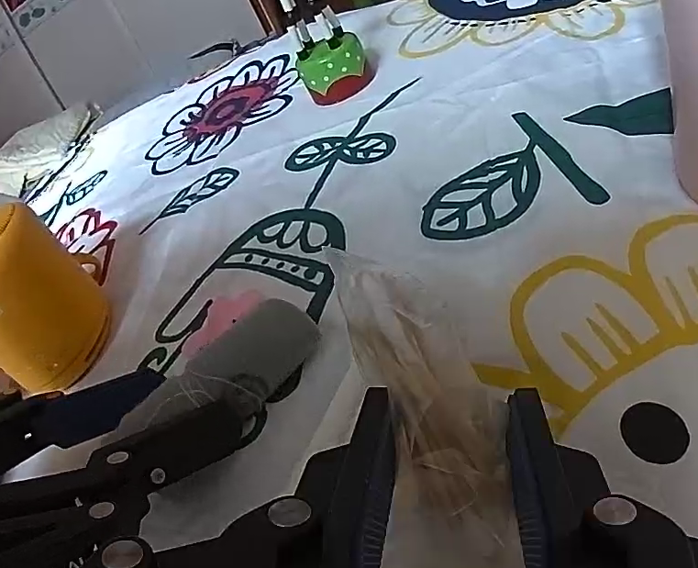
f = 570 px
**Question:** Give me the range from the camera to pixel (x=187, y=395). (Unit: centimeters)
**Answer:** About 18.3 centimeters

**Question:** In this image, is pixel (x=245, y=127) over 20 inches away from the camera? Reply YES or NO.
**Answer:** NO

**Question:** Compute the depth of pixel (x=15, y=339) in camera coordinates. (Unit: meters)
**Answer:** About 0.238 meters

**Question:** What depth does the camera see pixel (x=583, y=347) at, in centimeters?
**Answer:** About 15.7 centimeters

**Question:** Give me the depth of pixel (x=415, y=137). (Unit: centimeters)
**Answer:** About 27.5 centimeters

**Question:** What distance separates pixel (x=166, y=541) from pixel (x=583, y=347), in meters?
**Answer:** About 0.154 meters

